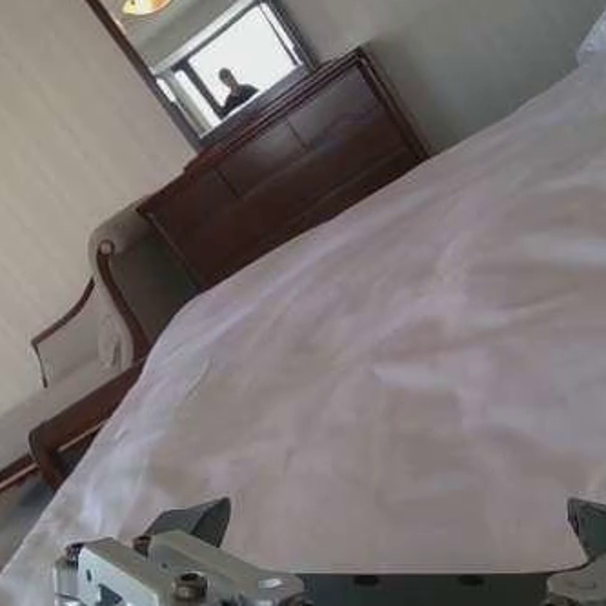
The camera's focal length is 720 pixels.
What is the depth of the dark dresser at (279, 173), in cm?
308.2
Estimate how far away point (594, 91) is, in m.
1.06
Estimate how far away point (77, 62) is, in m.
3.28
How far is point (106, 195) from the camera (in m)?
3.54
